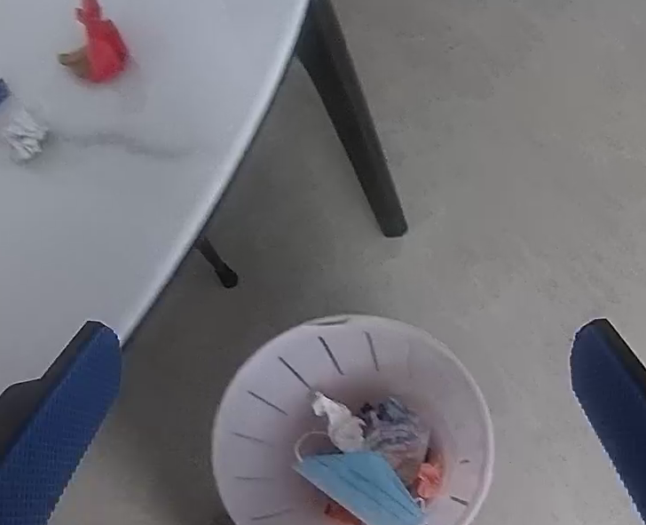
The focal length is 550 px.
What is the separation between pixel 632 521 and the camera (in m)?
0.78

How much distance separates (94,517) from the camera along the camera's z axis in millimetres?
979

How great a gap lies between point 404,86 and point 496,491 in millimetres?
925

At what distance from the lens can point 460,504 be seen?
46.4 centimetres

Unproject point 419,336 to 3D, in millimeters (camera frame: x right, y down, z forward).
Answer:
(86, 68, 491)

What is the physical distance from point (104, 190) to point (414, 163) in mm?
907

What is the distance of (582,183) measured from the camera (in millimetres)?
1061

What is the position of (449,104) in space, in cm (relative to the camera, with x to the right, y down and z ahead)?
(29.6, -36.4, 121.7)

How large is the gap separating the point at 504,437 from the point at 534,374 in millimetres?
128

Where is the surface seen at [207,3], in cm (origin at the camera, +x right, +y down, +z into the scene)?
(-9.8, -21.0, 41.1)

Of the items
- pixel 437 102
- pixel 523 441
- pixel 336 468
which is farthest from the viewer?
pixel 437 102

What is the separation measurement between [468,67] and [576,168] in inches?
14.95

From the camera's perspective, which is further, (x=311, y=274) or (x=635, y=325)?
(x=311, y=274)

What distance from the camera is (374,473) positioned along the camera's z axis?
0.53 m

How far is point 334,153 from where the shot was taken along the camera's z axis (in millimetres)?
1220

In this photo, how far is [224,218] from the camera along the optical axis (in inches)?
47.56

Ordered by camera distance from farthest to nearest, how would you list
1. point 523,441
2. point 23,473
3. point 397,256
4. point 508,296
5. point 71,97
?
point 397,256 > point 508,296 > point 523,441 > point 71,97 > point 23,473

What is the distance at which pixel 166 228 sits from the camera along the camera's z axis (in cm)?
32.4

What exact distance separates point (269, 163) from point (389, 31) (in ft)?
1.63

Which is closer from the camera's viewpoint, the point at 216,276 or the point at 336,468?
the point at 336,468

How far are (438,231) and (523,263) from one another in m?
0.18

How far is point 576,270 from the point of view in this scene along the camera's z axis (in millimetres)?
993

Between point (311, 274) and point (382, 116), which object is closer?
point (311, 274)
